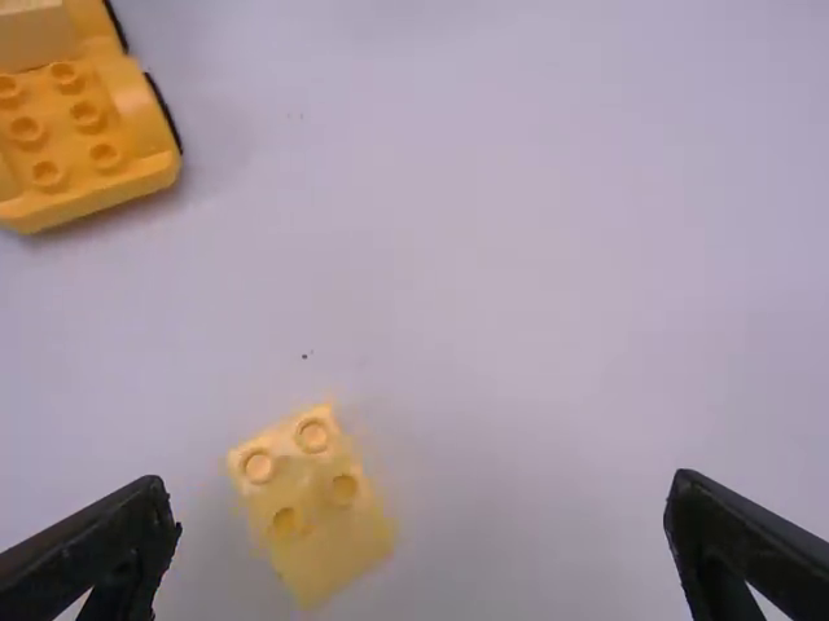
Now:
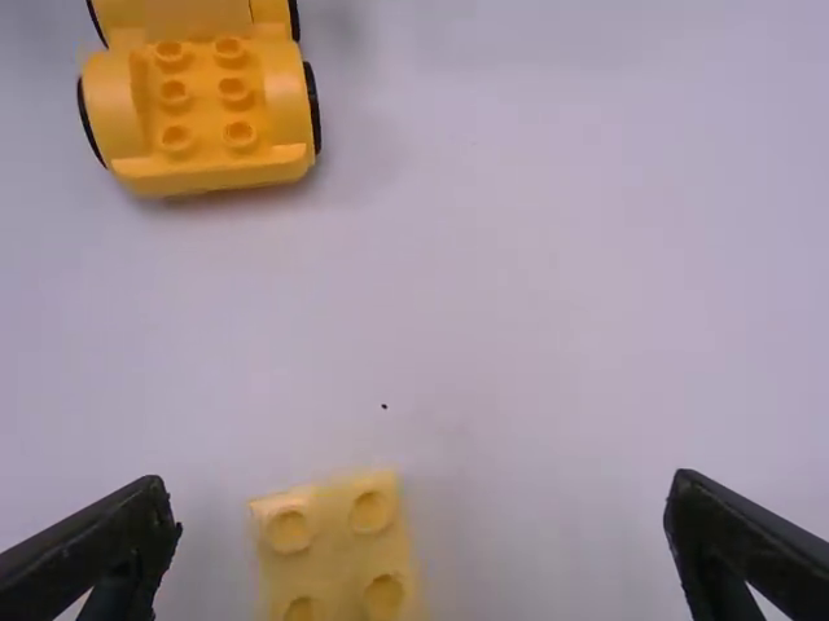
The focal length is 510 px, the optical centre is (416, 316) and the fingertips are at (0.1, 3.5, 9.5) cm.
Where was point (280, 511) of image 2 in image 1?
[246, 454]
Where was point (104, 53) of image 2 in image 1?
out of view
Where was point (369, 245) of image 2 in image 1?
[251, 224]
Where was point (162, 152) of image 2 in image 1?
[36, 189]
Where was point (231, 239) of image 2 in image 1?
[124, 251]
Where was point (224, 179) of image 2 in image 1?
[103, 199]
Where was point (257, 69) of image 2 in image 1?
[100, 89]
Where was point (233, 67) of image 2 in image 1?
[76, 92]
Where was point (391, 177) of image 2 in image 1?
[252, 159]
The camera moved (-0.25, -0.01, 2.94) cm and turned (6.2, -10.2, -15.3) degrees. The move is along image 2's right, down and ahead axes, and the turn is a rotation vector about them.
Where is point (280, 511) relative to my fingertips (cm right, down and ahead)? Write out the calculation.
Same point in image 1: (246, 454)
Lens distortion: small
Without the rotation = (246, 454) rotated by (-6.2, 10.2, 15.3) degrees = (301, 469)
Shift in y = 469 - 511 = -42 px
Pixels from centre = 469 - 316 = 153 px
Depth = (focal length × move down - pixels from centre × move ahead) / shift = (510 × (-0.01) - 153 × 2.94) / (-42) = (-5.1 - 449.82) / (-42) = -454.92 / (-42) = 10.8 cm
Right of the camera = (x - centre x) × depth / focal length = (280 - 416) × 10.8 / 510 = -2.9 cm
Down from the camera = (y - centre y) × depth / focal length = (511 - 316) × 10.8 / 510 = 4.1 cm
From the fingertips = (right, down, depth) - fingertips = (-2.9, 4.1, 10.8) - (0.1, 3.5, 9.5) = (-3.0, 0.6, 1.3) cm
Between the fingers? maybe
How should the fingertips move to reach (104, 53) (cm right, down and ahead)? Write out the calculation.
Same point in image 1: out of view, so can't triangulate
Estimated depth ≈ 13.1 cm
Right of the camera ≈ -8.1 cm
Down from the camera ≈ -6.9 cm
From the fingertips = (right, down, depth) - fingertips = (-8.1, -6.9, 13.1) - (0.1, 3.5, 9.5) = (-8.2, -10.4, 3.6) cm
Between the fingers? no
